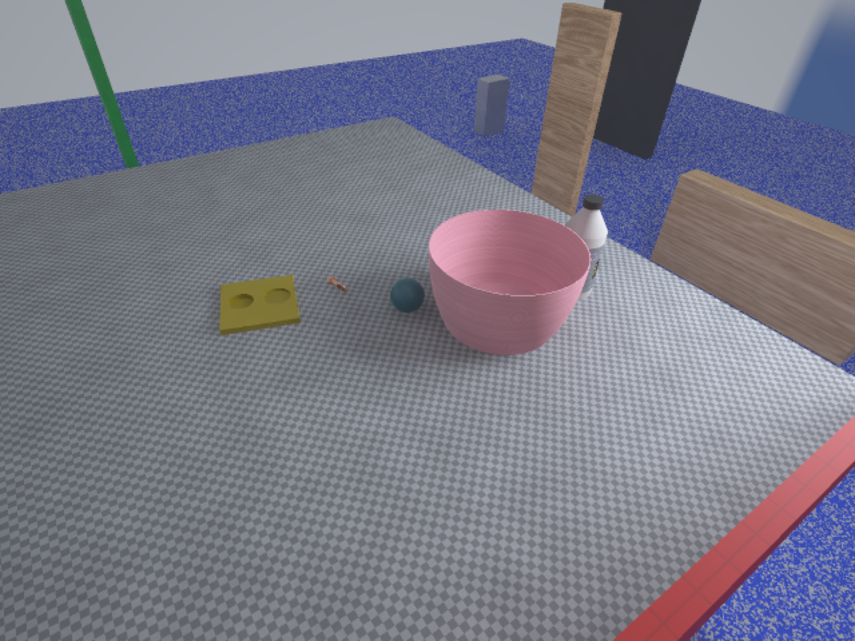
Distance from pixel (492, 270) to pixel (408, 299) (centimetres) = 18.4 centimetres
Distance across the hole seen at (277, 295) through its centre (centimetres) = 4.4 centimetres
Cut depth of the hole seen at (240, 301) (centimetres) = 1.0 centimetres
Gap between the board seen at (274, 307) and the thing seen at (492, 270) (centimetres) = 21.7 centimetres
